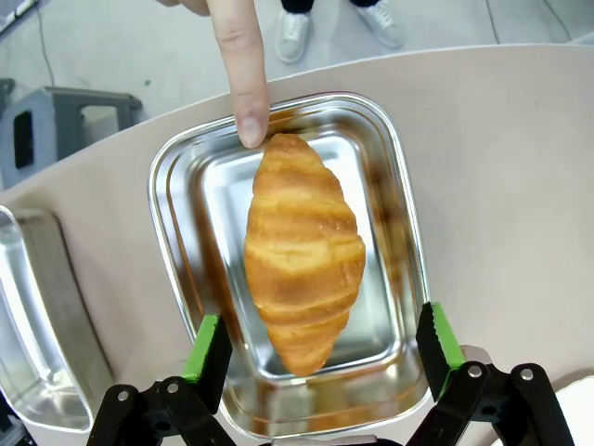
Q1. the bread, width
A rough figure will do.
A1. Around 7 centimeters.

